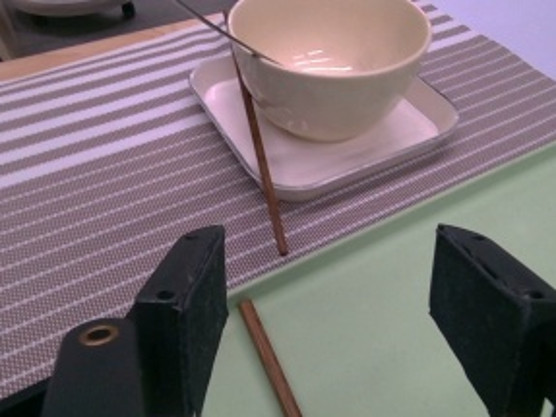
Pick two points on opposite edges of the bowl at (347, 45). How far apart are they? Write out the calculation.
Actual size ≈ 9.8 cm
Opposite edges: (241, 70), (417, 70)
Apparent size = 417 - 241 = 176 px
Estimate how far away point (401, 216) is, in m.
0.23
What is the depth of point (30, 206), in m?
0.24
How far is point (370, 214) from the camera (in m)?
0.24
